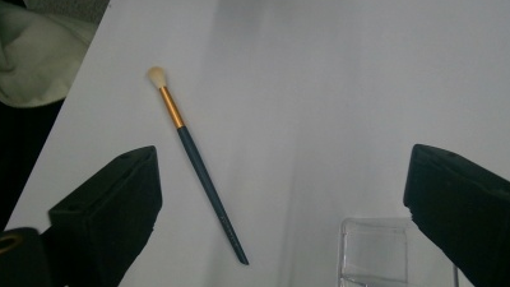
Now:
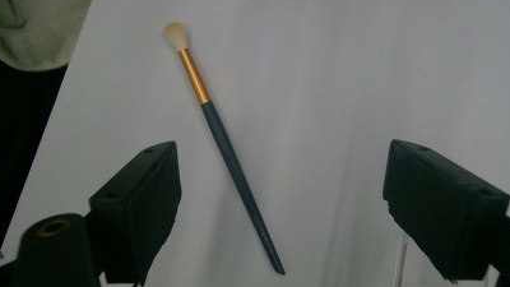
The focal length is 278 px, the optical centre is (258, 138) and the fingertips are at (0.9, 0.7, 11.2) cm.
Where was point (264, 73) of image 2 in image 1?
[228, 104]
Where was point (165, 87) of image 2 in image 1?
[147, 116]
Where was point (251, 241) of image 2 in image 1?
[219, 237]
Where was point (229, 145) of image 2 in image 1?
[200, 159]
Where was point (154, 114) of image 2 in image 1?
[137, 136]
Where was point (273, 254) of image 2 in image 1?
[238, 247]
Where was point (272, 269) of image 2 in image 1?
[237, 261]
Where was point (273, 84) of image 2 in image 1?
[235, 112]
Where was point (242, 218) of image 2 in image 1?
[212, 218]
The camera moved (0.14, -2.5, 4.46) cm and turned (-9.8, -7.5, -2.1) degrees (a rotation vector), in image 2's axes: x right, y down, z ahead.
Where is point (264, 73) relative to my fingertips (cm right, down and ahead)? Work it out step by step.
Same point in image 1: (228, 104)
Lens distortion: small
With the camera's turn undone = (228, 104) rotated by (9.8, 7.5, 2.1) degrees = (266, 54)
Parallax in y = 54 − 73 = -19 px
Pixels from centre = 54 − 138 = -84 px
Depth = (focal length × move down − pixels from centre × move ahead) / parallax = (278 × (-2.5) − (-84) × 4.46) / (-19) = (-695 − (-374.64)) / (-19) = -320.36 / (-19) = 16.9 cm
Right of the camera = (x − centre x) × depth / focal length = (264 − 258) × 16.9 / 278 = 0.4 cm
Down from the camera = (y − centre y) × depth / focal length = (73 − 138) × 16.9 / 278 = -4.0 cm
From the fingertips = (right, down, depth) − fingertips = (0.4, -4.0, 16.9) − (0.9, 0.7, 11.2) = (-0.5, -4.7, 5.7) cm
Between the fingers? no
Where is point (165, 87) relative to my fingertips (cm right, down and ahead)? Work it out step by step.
Same point in image 1: (147, 116)
Lens distortion: small
With the camera's turn undone = (147, 116) rotated by (9.8, 7.5, 2.1) degrees = (187, 66)
Parallax in x = 187 − 165 = 22 px
Pixels from centre = 187 − 258 = -71 px
Depth = (focal length × move right − pixels from centre × move ahead) / parallax = (278 × 0.14 − (-71) × 4.46) / 22 = (38.92 − (-316.66)) / 22 = 355.58 / 22 = 16.2 cm
Right of the camera = (x − centre x) × depth / focal length = (165 − 258) × 16.2 / 278 = -5.4 cm
Down from the camera = (y − centre y) × depth / focal length = (87 − 138) × 16.2 / 278 = -3.0 cm
From the fingertips = (right, down, depth) − fingertips = (-5.4, -3.0, 16.2) − (0.9, 0.7, 11.2) = (-6.3, -3.7, 5.0) cm
Between the fingers? no
